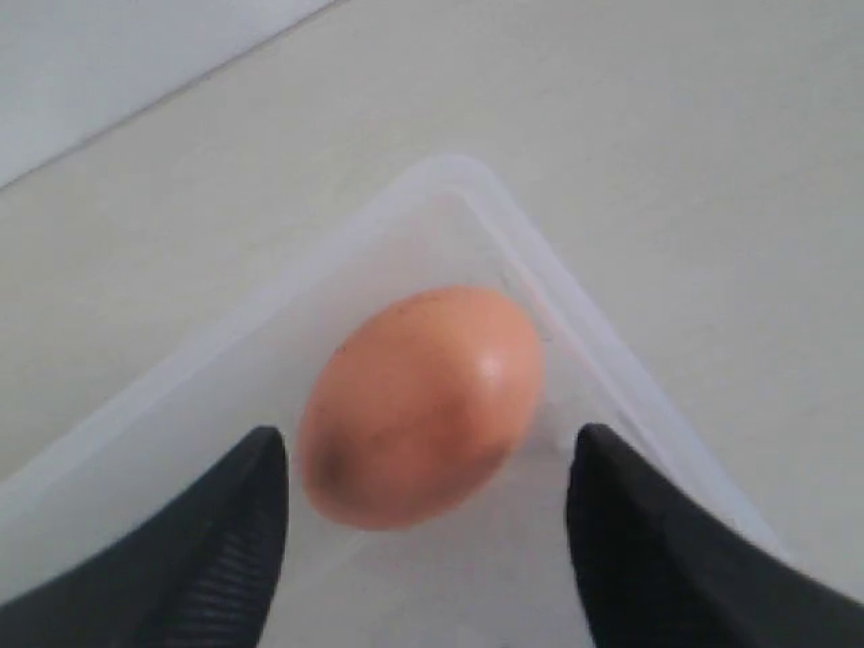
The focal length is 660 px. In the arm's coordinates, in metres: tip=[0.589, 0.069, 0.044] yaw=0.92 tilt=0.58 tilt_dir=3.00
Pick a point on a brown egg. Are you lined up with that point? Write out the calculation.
Brown egg: pixel (421, 404)
Where the gripper would land: (454, 463)
Offset right in the picture ≈ -0.004 m
Offset up in the picture ≈ 0.012 m
Picture right, in the arm's axes = (cos(yaw), sin(yaw)) = (cos(0.92), sin(0.92)) = (0.606, 0.796)
Picture up, in the arm's axes = (-sin(yaw), cos(yaw)) = (-0.796, 0.606)
Move = offset right × picture right + offset up × picture up = -0.004 × (0.606, 0.796) + 0.012 × (-0.796, 0.606) = (-0.012, 0.004) m
Target = tip + move = (0.589, 0.069) + (-0.012, 0.004) = (0.577, 0.073) m
Length of the move = √((-0.012)² + 0.004²) = 0.013 m
Lined up (within 0.02 m)? 0.013 < 0.02, so yes
